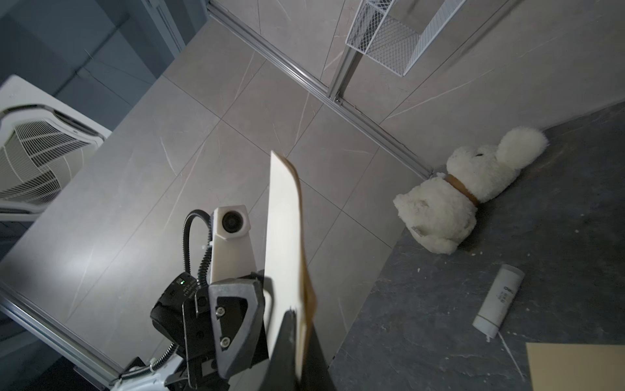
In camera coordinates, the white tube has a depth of 306 millimeters.
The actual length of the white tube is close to 98 millimeters.
